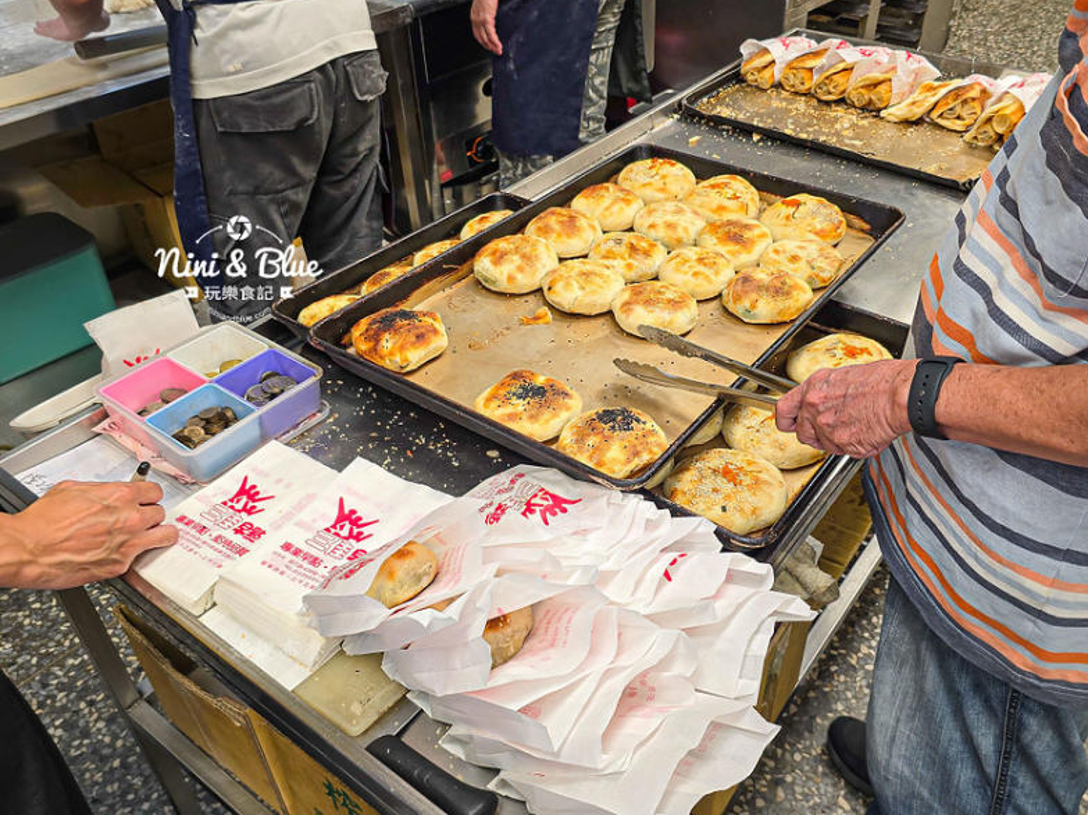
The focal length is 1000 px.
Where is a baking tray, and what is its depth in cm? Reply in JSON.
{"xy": [575, 336], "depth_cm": 126.7}
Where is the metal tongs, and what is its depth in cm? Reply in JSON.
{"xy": [709, 358], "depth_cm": 108.7}
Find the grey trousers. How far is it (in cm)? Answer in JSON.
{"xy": [293, 177], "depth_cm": 169.9}
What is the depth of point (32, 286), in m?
1.884
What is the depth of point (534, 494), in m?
0.952
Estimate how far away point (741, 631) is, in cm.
85.4
